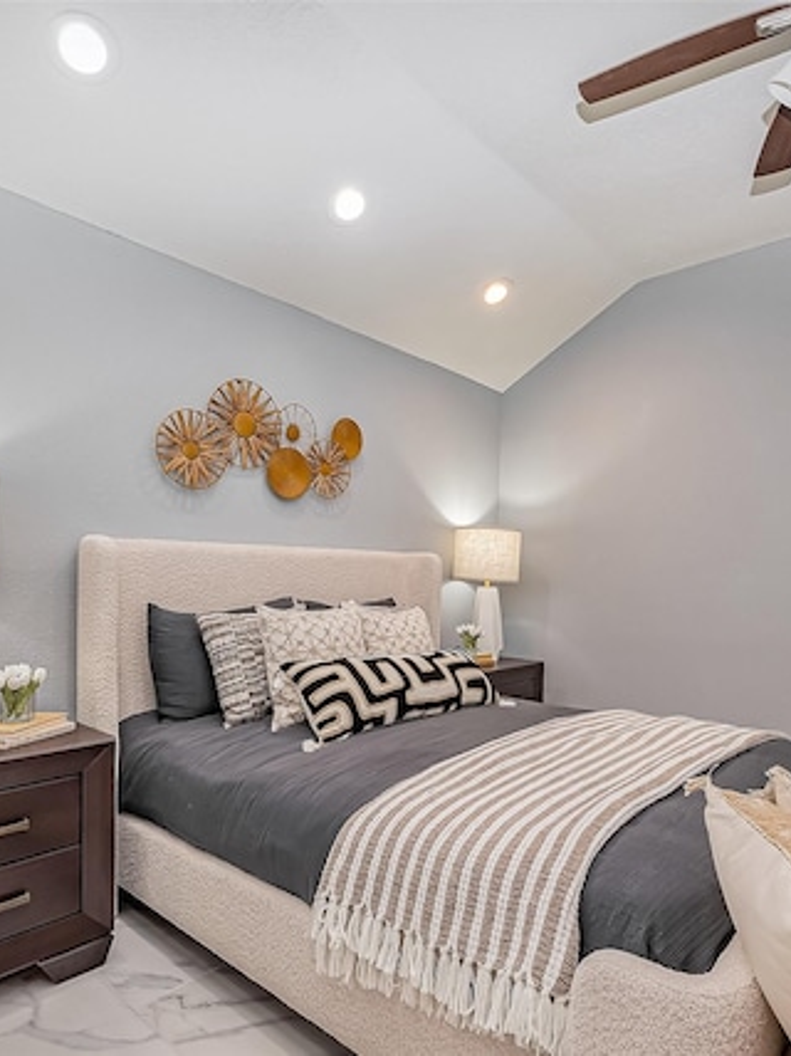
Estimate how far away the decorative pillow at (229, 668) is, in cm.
243.2
